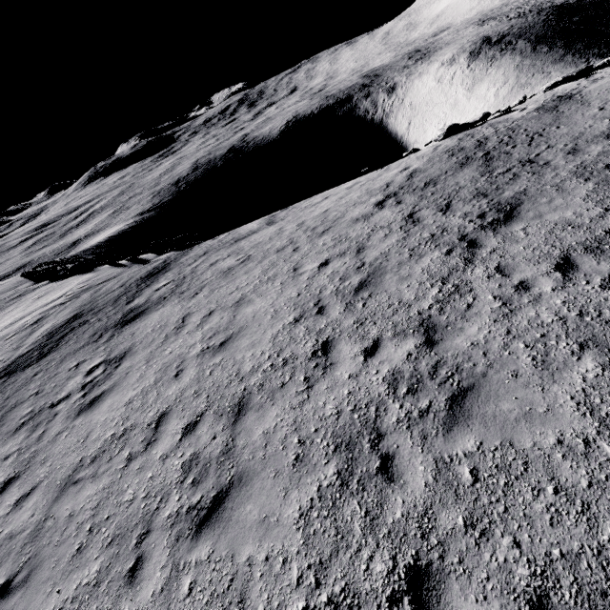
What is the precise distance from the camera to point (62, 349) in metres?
12.2

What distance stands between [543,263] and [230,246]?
11.9 m

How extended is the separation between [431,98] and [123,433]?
3337 inches

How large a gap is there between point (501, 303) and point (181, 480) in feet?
22.5

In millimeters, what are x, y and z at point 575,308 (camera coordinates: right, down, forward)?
(4630, 57, 5227)

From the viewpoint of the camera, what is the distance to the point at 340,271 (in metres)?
8.92

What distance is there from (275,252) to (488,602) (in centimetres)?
1043

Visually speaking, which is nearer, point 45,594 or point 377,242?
point 45,594

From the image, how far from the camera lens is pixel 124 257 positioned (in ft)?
71.8

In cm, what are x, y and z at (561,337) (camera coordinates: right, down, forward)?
(414, 53, 492)

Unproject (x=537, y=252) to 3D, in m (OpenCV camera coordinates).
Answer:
(5.00, -1.14, 6.57)

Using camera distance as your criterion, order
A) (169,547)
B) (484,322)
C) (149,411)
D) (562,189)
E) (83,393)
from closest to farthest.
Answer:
(169,547) < (484,322) < (149,411) < (562,189) < (83,393)

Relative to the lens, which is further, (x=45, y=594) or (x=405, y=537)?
(x=45, y=594)

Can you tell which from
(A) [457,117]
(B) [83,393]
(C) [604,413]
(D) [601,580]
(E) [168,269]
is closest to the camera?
(D) [601,580]

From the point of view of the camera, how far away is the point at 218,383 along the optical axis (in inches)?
282

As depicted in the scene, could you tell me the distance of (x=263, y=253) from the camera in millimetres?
12094

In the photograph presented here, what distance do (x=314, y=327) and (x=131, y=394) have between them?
17.2ft

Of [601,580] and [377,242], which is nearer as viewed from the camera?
[601,580]

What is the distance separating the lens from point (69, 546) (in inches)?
211

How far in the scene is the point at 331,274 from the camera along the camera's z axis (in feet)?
29.4

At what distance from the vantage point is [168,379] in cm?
801

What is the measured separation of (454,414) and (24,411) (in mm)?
12220

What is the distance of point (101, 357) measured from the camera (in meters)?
10.4
